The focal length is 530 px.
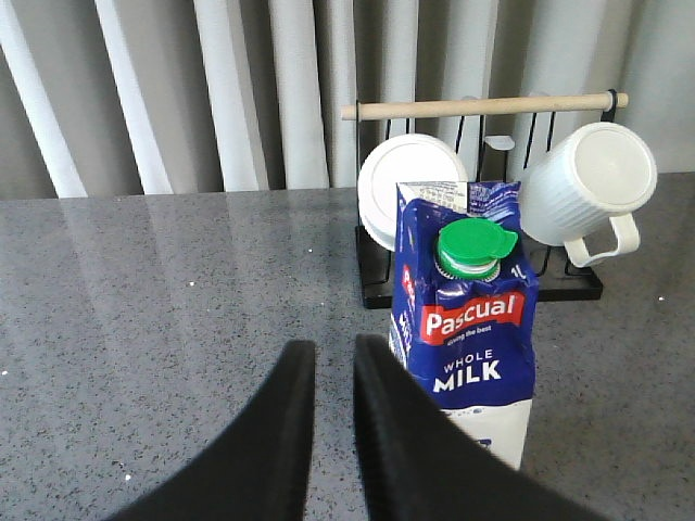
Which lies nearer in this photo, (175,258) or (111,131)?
(175,258)

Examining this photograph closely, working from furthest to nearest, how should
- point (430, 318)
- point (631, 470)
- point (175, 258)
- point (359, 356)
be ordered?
point (175, 258)
point (631, 470)
point (430, 318)
point (359, 356)

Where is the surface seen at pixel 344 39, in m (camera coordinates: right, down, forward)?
(-0.004, -0.215, 0.582)

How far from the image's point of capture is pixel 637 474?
0.351 metres

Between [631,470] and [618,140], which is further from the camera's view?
[618,140]

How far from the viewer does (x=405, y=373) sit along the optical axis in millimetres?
93

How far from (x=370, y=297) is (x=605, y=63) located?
0.418m

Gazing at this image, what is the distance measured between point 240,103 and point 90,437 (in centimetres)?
39.4

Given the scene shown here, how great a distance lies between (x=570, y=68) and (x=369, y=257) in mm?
335

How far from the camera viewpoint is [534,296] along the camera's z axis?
243 mm

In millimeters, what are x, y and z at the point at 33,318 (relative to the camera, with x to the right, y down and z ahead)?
(-294, 76, 501)

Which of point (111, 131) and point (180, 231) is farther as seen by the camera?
point (111, 131)

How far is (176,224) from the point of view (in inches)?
24.95

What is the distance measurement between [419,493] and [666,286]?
54.3 centimetres

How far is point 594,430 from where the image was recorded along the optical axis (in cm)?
38.1

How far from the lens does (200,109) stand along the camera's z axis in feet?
2.193

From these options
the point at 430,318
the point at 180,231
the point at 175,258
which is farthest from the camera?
the point at 180,231

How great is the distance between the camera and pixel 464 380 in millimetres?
262

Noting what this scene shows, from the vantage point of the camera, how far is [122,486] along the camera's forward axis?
0.356m

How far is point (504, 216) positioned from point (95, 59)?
567mm

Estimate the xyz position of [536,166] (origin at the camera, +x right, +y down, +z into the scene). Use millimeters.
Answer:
(159, -59, 452)

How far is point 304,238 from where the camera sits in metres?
0.598

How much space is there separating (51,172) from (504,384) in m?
0.638
